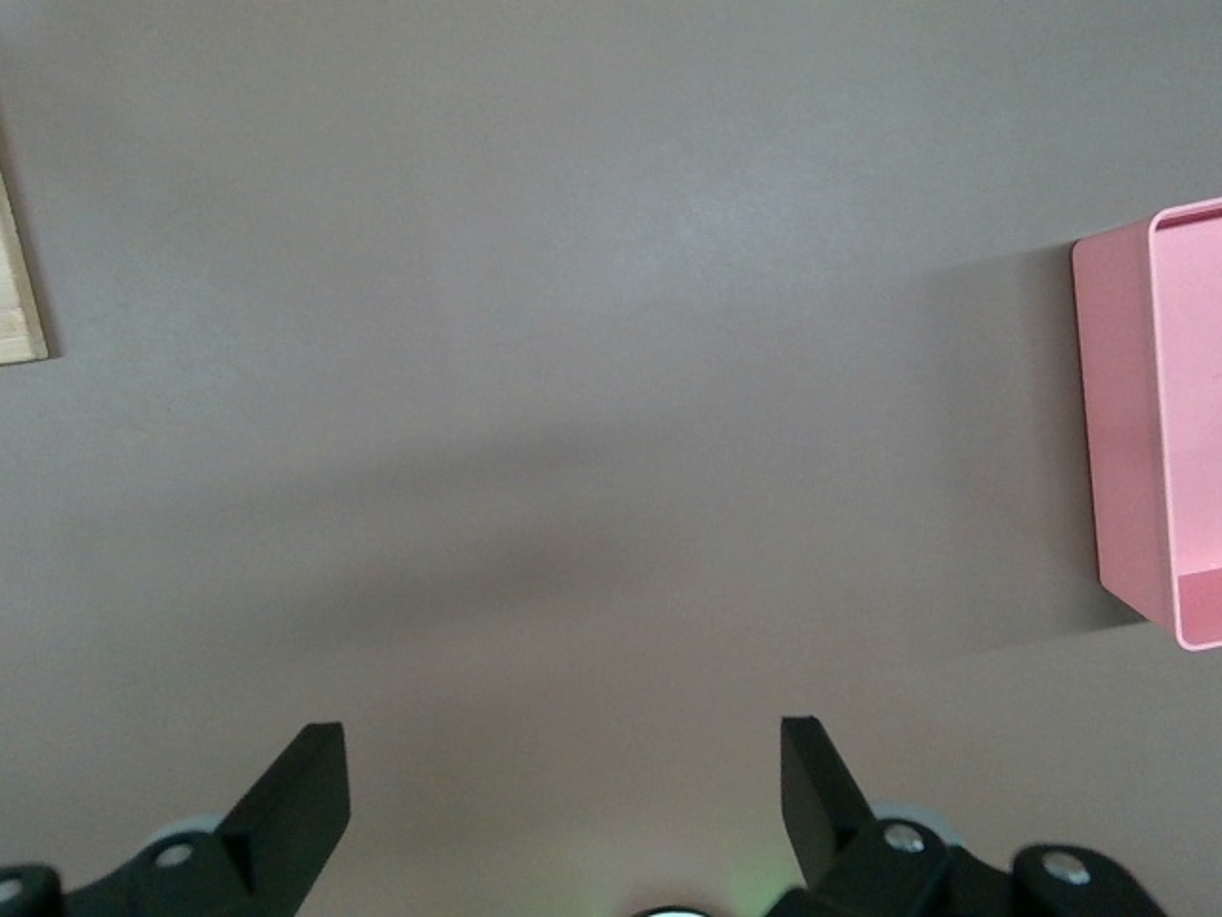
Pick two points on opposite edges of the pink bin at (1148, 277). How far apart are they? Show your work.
True size ≈ 30.3 cm
Edge pixels: (1147, 220), (1147, 616)
Apparent size = 616 − 220 = 396 px
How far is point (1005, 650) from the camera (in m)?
0.650
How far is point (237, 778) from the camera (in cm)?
67.3
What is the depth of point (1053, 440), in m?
0.615
